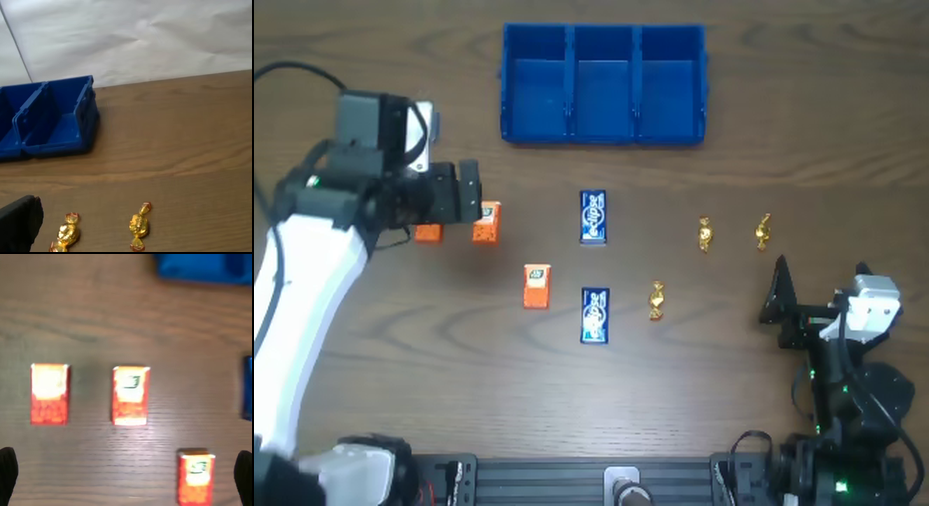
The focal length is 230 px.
Does the TCP fall short of the tray at column 15, row 122 after 20 inches along its heading? nope
By how much, and which way, is the tray at column 15, row 122 off to the side of the gripper, in inches? left by 8.3 inches
